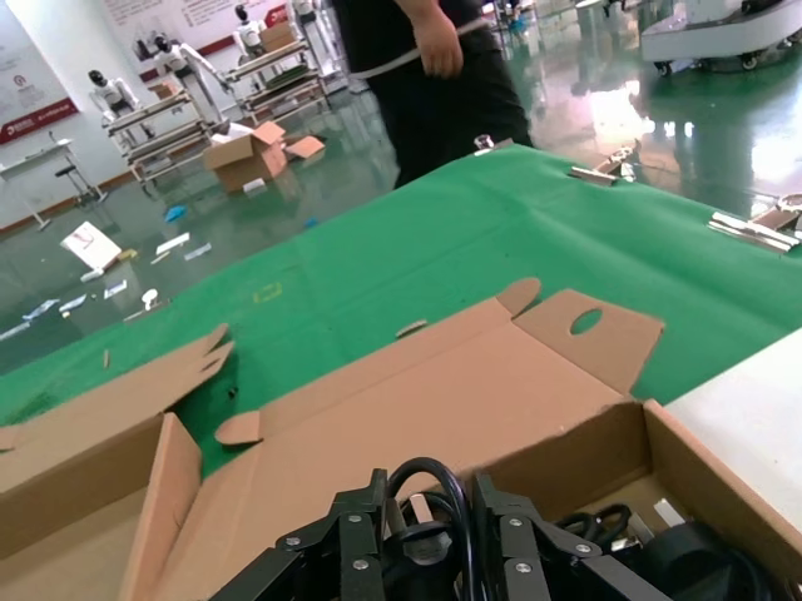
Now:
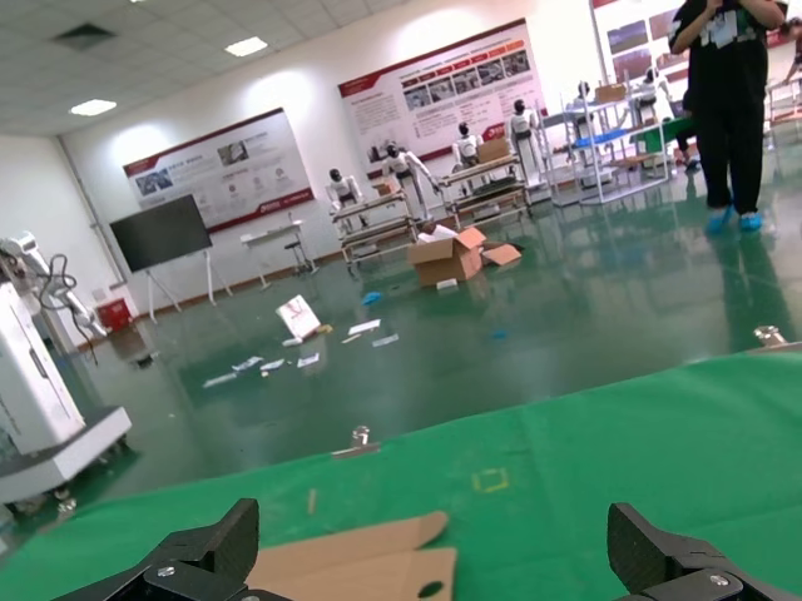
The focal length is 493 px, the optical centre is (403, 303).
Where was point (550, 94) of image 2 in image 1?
out of view
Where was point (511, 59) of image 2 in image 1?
out of view
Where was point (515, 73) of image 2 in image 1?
out of view
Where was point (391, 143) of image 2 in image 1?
[160, 34]
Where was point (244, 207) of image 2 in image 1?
out of view
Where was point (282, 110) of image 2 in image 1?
out of view
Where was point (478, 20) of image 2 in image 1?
out of view
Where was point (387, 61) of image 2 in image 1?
out of view
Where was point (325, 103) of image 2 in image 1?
out of view
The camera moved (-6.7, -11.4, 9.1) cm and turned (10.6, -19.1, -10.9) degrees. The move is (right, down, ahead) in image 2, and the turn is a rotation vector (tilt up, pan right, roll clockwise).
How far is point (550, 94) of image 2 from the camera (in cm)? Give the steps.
In image 1: out of view, so can't triangulate
Estimated depth: about 655.2 cm
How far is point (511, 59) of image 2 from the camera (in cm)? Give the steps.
In image 1: out of view, so can't triangulate
Estimated depth: about 651.0 cm
